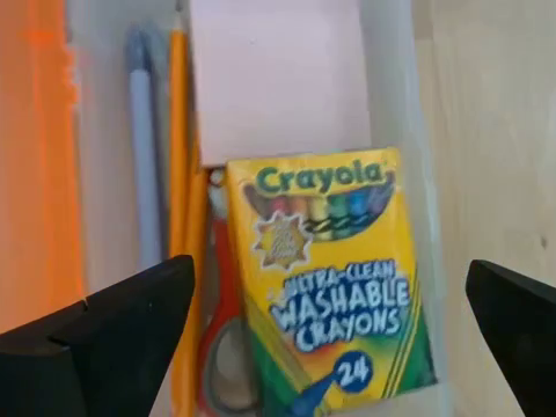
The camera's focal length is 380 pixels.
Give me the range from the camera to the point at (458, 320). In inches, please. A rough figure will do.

7 in.

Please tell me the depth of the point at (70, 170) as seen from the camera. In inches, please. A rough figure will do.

7 in.

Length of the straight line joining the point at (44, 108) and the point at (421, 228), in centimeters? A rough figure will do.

18 cm.

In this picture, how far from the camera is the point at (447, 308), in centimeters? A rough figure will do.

18 cm.

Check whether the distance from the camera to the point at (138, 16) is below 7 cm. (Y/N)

N.

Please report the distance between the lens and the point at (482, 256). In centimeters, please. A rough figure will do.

19 cm.

